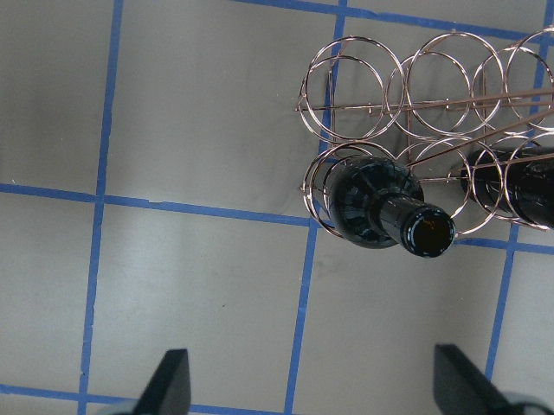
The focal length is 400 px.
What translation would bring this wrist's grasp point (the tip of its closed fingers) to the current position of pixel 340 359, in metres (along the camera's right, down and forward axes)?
(0.060, 0.125, 0.321)

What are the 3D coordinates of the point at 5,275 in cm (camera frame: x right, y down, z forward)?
(-31.8, 8.1, 45.7)

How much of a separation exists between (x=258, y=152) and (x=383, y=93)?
15.6cm

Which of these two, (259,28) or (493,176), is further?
(259,28)

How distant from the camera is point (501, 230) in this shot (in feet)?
1.549

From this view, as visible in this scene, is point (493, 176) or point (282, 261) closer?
point (493, 176)

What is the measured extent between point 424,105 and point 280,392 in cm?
37.6

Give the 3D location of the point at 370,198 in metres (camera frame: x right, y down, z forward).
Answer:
(0.062, -0.005, 0.279)

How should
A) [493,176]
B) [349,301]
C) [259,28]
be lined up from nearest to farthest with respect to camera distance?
[493,176], [259,28], [349,301]

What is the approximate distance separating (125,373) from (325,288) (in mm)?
258

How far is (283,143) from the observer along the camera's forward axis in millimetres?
454

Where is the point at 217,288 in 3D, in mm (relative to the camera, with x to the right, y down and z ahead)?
(-75, 97, 467)

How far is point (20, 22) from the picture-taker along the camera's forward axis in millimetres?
431

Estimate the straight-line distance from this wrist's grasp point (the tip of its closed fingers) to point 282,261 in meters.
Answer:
0.307

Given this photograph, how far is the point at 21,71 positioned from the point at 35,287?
243 millimetres

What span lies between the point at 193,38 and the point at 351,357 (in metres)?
0.411

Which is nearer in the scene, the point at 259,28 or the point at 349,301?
the point at 259,28

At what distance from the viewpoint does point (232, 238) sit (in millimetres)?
462

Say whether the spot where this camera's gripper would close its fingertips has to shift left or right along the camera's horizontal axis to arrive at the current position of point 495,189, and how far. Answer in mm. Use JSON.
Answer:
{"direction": "right", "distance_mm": 197}

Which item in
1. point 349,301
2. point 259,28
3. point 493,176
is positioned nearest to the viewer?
point 493,176

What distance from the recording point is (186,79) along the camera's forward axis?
1.454ft

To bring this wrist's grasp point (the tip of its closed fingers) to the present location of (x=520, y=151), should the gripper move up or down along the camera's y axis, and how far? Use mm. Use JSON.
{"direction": "up", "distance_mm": 108}

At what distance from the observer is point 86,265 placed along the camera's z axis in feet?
1.507

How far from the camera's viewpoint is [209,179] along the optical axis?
455mm

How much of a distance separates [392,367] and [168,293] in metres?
0.283

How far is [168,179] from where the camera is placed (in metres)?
0.453

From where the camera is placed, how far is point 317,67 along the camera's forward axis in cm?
44.7
